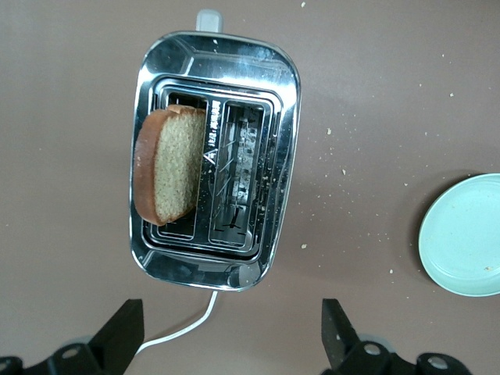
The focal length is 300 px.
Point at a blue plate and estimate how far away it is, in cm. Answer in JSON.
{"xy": [458, 238], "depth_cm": 47.4}
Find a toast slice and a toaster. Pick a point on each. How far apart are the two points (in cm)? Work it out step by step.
Toast slice: pixel (169, 144), depth ≈ 25.3 cm
Toaster: pixel (219, 248), depth ≈ 30.2 cm
Difference across the image ≈ 10.2 cm
Depth difference = 30.2 - 25.3 = 4.9 cm
Straight-line distance = √(difference across the image² + depth difference²) = √(10.2² + 4.9²) = 11.3 cm
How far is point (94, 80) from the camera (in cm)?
44.4
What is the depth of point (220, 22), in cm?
30.5
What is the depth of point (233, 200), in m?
0.299
